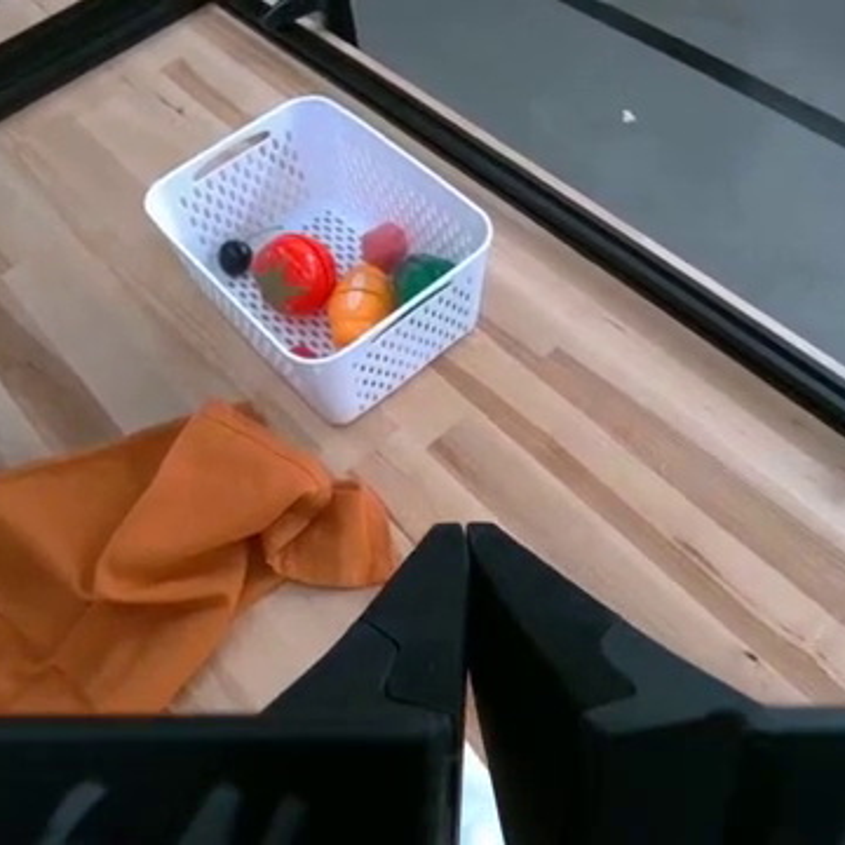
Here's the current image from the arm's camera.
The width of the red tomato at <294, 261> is 0.053 m.
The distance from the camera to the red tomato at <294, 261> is 0.490 m.
